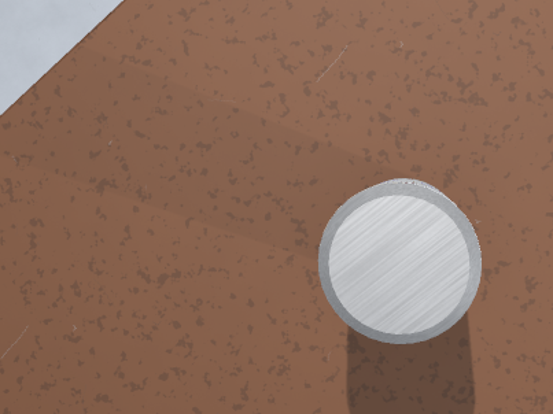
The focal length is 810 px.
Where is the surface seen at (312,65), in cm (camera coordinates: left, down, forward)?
(-1.8, -7.0, 39.6)

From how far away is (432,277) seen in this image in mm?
258

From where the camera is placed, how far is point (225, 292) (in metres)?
0.409

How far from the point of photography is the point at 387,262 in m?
0.261

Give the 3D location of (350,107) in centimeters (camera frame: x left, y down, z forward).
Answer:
(-3.6, -4.9, 39.4)

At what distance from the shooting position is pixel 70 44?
1.066 m

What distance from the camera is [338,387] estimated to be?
401 millimetres

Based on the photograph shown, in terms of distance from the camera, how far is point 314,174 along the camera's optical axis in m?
0.398

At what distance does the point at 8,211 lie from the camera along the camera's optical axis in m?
0.427

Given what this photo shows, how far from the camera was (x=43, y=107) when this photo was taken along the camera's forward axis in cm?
42.1
